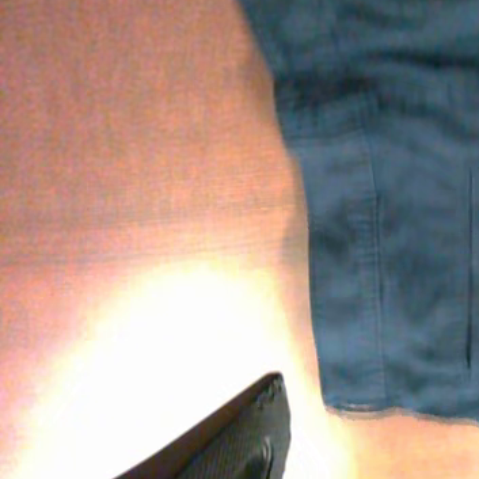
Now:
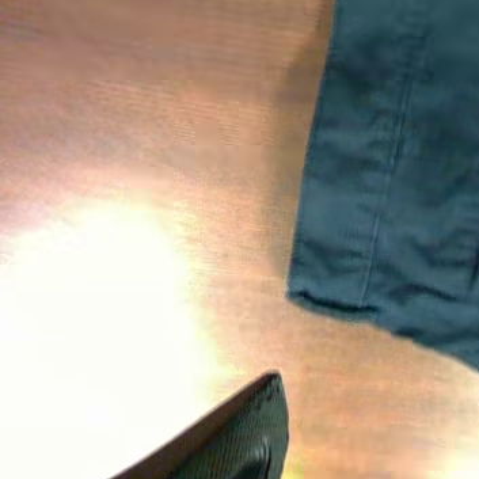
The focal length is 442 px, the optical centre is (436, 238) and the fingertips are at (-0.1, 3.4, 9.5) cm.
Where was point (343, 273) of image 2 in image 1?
[363, 382]
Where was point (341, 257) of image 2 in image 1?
[357, 370]
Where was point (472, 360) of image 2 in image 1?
out of view
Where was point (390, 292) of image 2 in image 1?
[404, 386]
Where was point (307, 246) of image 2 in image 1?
[330, 368]
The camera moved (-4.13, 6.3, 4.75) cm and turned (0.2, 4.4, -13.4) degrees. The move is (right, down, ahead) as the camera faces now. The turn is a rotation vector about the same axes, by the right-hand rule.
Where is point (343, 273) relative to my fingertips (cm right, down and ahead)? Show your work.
Match in image 1: (363, 382)
Lens distortion: small
With the camera's turn undone = (363, 382) rotated by (-0.2, -4.4, 13.4) degrees = (295, 361)
Disparity in y = 361 − 273 = 88 px
Pixels from centre = 361 − 238 = 123 px
Depth = (focal length × move down − pixels from centre × move ahead) ÷ disparity = (442 × 6.3 − 123 × 4.75) ÷ 88 = (2784.6 − 584.25) ÷ 88 = 2200.35 ÷ 88 = 25.0 cm
Right of the camera = (x − centre x) × depth ÷ focal length = (343 − 436) × 25.0 ÷ 442 = -5.3 cm
Down from the camera = (y − centre y) × depth ÷ focal length = (273 − 238) × 25.0 ÷ 442 = 2.0 cm
From the fingertips = (right, down, depth) − fingertips = (-5.3, 2.0, 25.0) − (-0.1, 3.4, 9.5) = (-5.2, -1.4, 15.5) cm
Would closing now pinch that exact spot? no
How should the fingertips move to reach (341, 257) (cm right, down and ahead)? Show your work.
Match in image 1: (357, 370)
Lens distortion: small
With the camera's turn undone = (357, 370) rotated by (-0.2, -4.4, 13.4) degrees = (292, 348)
Disparity in y = 348 − 257 = 91 px
Pixels from centre = 348 − 238 = 110 px
Depth = (focal length × move down − pixels from centre × move ahead) ÷ disparity = (442 × 6.3 − 110 × 4.75) ÷ 91 = (2784.6 − 522.5) ÷ 91 = 2262.1 ÷ 91 = 24.9 cm
Right of the camera = (x − centre x) × depth ÷ focal length = (341 − 436) × 24.9 ÷ 442 = -5.4 cm
Down from the camera = (y − centre y) × depth ÷ focal length = (257 − 238) × 24.9 ÷ 442 = 1.1 cm
From the fingertips = (right, down, depth) − fingertips = (-5.4, 1.1, 24.9) − (-0.1, 3.4, 9.5) = (-5.3, -2.3, 15.4) cm
Would closing now pinch that exact spot? no
